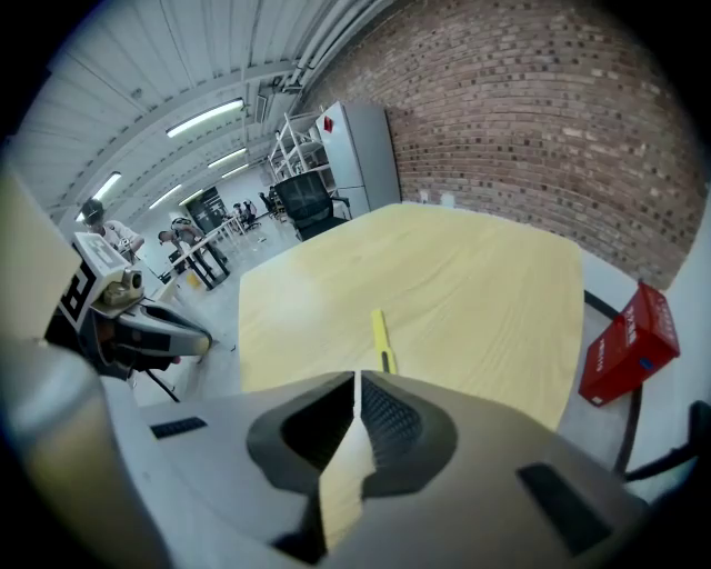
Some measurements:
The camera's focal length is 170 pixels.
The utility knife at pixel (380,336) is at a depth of 17.2 centimetres.
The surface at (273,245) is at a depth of 293.9 centimetres.
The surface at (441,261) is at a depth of 25.3 centimetres.
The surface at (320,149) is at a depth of 247.9 centimetres.
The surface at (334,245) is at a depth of 40.8 centimetres.
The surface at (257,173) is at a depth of 420.4 centimetres.
